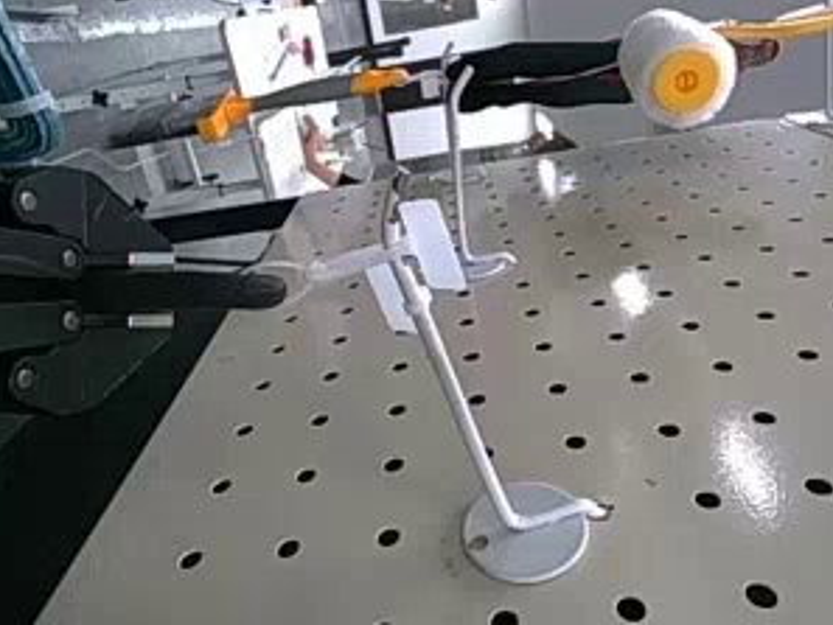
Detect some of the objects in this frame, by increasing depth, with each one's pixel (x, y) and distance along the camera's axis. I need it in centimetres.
white metal stand: [528, 531]; 16.1 cm
white paint roller: [674, 65]; 24.6 cm
orange black tool: [203, 119]; 43.6 cm

